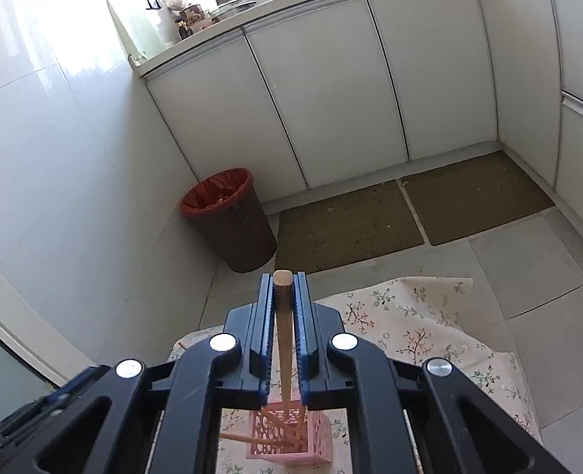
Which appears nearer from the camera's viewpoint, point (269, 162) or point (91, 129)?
point (91, 129)

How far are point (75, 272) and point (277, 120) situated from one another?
78.0cm

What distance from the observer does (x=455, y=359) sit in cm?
36.0

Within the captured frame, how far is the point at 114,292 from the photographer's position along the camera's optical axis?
2.115 ft

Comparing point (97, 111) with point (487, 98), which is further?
point (487, 98)

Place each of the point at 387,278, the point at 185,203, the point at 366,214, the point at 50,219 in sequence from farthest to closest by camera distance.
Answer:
the point at 366,214
the point at 185,203
the point at 387,278
the point at 50,219

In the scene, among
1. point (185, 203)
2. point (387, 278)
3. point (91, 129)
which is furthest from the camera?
point (185, 203)

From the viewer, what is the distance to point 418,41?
0.766m

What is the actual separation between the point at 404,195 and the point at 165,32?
4.020 ft

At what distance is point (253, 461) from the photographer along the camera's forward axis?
0.346m

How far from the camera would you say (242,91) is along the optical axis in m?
0.918

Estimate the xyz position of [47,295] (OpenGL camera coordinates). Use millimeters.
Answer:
(-484, -132, -455)

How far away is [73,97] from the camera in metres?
0.576

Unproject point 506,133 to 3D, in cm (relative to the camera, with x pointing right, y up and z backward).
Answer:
(81.4, 36.5, -88.3)

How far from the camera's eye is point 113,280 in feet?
2.144

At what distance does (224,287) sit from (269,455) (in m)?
0.821

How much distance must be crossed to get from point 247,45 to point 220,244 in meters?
0.660

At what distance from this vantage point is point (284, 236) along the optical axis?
1149 mm

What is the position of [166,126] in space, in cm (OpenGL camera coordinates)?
(-45.9, 39.8, -99.7)

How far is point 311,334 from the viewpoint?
0.089 m

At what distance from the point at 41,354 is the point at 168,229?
0.637 meters

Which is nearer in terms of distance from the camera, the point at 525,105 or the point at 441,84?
the point at 525,105

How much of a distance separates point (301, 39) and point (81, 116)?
686 millimetres
